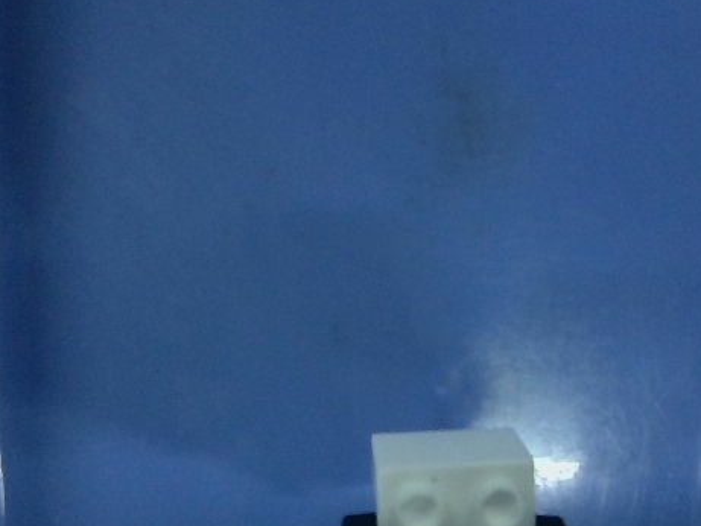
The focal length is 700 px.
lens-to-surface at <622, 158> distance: 0.173 metres.
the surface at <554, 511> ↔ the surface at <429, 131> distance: 0.103 metres.
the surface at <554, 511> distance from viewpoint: 0.179 metres.
